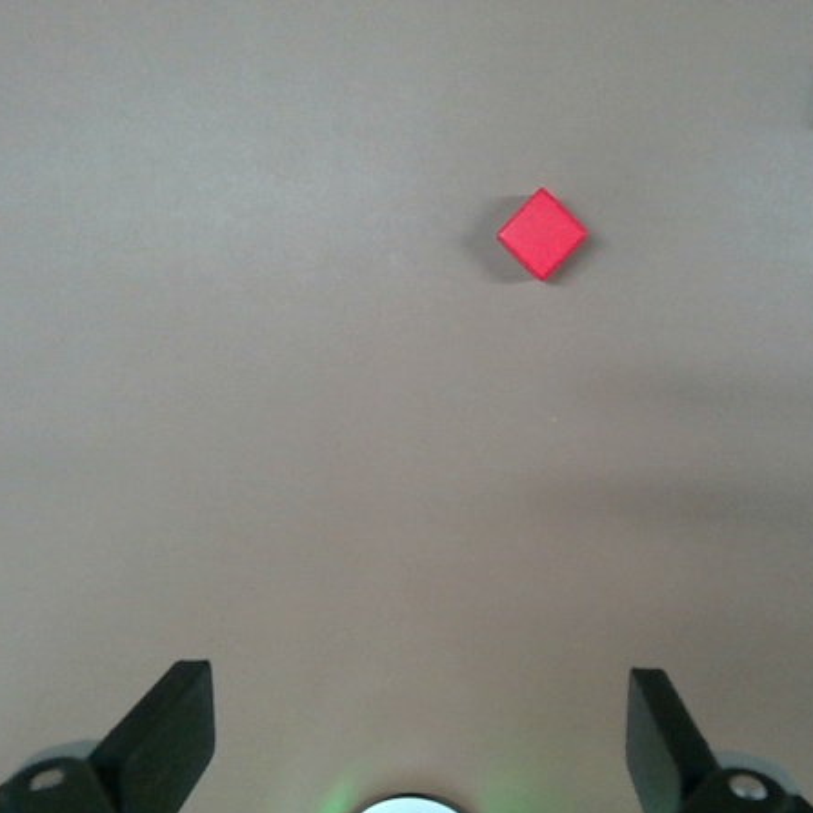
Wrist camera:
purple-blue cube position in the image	Not in frame
